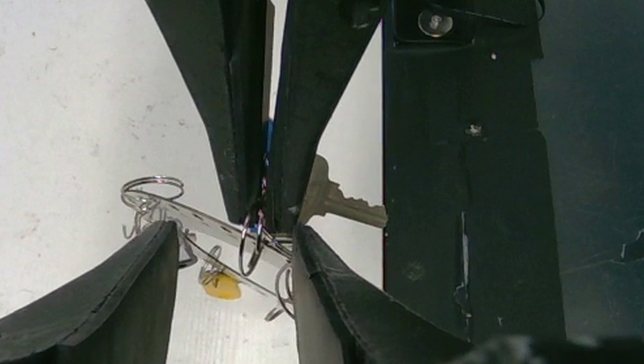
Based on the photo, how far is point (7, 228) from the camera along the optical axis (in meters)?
0.462

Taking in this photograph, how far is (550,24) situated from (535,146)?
0.400 feet

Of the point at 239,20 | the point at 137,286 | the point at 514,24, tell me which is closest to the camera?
the point at 137,286

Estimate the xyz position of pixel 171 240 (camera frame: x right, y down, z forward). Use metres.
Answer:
(-0.036, 0.014, 0.130)

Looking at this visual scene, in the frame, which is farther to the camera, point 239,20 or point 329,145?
point 329,145

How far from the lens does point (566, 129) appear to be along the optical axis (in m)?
0.495

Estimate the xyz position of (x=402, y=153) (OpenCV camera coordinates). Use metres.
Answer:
(0.066, -0.024, 0.485)

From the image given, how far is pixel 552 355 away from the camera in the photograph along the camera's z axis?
0.035 m

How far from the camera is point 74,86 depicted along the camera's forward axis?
50.4 cm

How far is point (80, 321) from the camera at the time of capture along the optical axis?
7.8 cm

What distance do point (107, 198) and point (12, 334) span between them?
1.400ft

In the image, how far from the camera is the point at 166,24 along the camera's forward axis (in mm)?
112

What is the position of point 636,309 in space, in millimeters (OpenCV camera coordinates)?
(233, 95, 452)

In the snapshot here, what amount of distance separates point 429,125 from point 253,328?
22.3 cm

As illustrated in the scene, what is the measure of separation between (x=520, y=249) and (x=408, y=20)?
0.220 metres

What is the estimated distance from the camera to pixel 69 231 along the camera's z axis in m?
0.462

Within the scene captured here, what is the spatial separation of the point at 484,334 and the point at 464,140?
0.156 meters

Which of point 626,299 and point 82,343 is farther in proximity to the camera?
point 626,299

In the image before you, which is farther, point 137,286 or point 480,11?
point 480,11

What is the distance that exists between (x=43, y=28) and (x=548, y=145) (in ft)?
1.564

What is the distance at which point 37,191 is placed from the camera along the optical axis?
473 millimetres

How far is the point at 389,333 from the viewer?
0.080 metres

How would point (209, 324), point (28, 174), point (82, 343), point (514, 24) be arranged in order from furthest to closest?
point (514, 24), point (28, 174), point (209, 324), point (82, 343)
